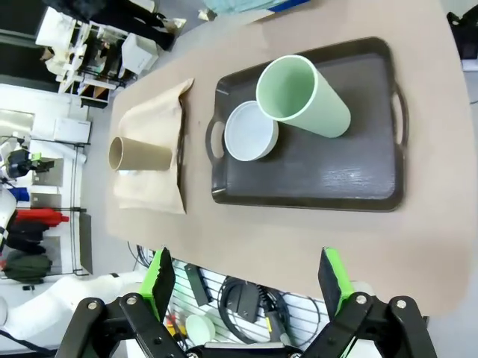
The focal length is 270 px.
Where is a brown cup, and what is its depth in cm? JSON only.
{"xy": [130, 154], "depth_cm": 61.1}
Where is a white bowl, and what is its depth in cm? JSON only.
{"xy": [251, 133], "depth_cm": 53.1}
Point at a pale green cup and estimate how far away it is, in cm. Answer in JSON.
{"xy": [294, 95], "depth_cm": 38.9}
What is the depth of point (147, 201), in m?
0.791
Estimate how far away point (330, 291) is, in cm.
11.4
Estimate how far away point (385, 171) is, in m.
0.379
